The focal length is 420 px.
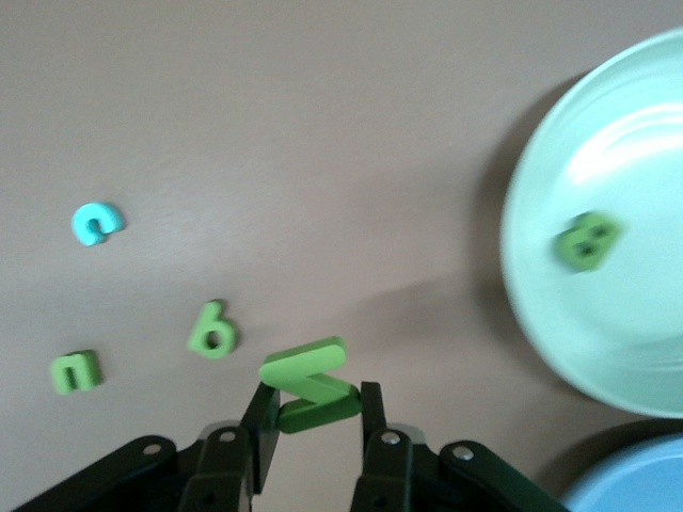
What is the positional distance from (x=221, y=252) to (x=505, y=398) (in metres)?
0.19

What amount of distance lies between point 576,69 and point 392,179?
0.378ft

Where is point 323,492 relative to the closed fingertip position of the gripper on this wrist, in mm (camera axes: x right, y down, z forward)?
(-3, 84, 96)

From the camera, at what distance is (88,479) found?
10.1cm

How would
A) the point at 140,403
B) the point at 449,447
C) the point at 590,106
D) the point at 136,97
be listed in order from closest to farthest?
the point at 449,447 < the point at 590,106 < the point at 136,97 < the point at 140,403

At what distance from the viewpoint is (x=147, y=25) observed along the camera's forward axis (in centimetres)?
22.9

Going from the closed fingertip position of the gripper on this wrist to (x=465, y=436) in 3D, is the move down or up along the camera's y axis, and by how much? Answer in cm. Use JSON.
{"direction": "down", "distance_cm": 4.6}

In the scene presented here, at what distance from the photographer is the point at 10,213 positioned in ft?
0.81

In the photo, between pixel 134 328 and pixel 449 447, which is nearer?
pixel 449 447

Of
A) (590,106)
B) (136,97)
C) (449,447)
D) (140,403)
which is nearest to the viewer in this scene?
(449,447)

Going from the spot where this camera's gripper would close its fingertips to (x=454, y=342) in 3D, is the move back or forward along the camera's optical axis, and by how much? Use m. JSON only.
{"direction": "forward", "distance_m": 0.080}

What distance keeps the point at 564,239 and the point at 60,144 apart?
291mm

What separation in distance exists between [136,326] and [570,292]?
10.05 inches

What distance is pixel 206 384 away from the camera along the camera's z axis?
0.834 ft

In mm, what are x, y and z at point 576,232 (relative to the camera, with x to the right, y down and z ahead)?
(124, -15, 220)

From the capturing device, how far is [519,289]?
0.691 feet

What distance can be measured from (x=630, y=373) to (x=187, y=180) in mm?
270

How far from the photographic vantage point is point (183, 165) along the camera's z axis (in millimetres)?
238

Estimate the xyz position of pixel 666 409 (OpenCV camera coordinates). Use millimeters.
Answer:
(169, 78, 215)

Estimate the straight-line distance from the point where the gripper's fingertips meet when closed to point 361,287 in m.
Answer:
0.09

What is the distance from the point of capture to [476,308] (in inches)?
9.50

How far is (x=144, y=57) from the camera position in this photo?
0.758 feet

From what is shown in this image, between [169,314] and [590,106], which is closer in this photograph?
[590,106]

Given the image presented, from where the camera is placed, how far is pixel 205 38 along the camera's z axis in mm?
228

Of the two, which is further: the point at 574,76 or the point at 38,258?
the point at 38,258

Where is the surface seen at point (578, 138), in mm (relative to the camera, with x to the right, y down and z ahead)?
(124, -65, 217)

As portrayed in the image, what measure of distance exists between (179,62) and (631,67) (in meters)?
0.24
